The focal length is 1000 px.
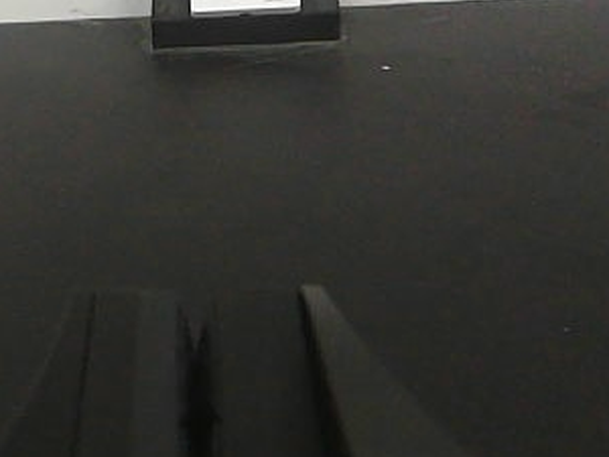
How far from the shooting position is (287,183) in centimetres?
54.1

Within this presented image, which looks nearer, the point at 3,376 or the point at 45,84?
the point at 3,376

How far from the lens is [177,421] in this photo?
3.57 inches

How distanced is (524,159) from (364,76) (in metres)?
0.145

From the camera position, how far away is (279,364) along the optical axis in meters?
0.101

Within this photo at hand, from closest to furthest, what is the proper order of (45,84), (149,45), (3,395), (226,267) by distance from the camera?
(3,395) < (226,267) < (45,84) < (149,45)

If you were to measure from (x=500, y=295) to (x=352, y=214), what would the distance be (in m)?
0.091

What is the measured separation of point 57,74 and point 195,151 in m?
0.161

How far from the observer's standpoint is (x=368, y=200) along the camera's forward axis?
20.68 inches

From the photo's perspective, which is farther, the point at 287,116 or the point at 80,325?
the point at 287,116

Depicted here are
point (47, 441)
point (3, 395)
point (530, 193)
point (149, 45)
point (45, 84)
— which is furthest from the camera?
point (149, 45)

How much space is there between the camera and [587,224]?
50.6 cm

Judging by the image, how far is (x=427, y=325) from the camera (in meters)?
0.434

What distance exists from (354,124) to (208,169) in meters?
0.101

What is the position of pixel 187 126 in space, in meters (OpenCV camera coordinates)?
(-0.071, -0.061, 0.605)

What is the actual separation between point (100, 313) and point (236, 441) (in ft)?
0.079

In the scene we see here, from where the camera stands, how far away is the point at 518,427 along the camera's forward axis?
382 millimetres

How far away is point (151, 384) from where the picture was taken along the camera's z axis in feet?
0.310

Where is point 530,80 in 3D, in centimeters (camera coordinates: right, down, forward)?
(14.5, -9.6, 66.2)

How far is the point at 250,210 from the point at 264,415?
1.393ft

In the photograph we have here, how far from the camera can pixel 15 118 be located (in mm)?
619

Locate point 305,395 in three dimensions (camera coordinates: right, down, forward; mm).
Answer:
(0, 15, 97)
